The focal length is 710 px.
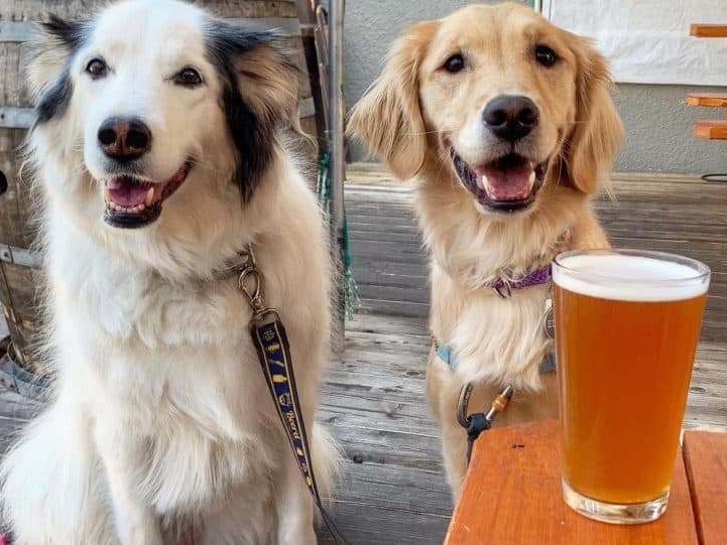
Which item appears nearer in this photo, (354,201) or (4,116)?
(4,116)

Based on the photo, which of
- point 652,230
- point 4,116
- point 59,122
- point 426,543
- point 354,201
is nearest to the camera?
point 59,122

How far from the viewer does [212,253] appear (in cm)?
131

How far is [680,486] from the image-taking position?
2.23ft

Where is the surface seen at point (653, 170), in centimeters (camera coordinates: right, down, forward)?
(266, -93, 660)

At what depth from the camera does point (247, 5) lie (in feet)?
6.86

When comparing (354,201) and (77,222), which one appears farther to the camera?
(354,201)

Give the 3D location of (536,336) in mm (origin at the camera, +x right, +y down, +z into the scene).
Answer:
(335, 125, 1387)

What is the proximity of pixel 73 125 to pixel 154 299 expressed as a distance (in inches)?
13.6

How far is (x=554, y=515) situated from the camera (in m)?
0.63

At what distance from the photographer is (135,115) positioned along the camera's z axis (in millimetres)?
1115

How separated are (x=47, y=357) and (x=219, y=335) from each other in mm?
1013

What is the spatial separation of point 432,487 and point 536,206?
0.91 m

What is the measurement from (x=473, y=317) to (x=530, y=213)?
0.24 m

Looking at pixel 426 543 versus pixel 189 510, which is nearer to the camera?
pixel 189 510

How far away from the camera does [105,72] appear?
1.21m

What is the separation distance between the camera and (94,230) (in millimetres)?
1302

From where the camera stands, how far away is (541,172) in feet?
4.65

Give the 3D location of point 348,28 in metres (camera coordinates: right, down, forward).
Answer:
(-0.14, -2.26, 6.62)

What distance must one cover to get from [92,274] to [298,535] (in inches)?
26.6

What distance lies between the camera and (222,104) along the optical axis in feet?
4.24

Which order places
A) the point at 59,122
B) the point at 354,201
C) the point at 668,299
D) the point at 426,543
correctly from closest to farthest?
the point at 668,299, the point at 59,122, the point at 426,543, the point at 354,201

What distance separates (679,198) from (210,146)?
5.03 meters
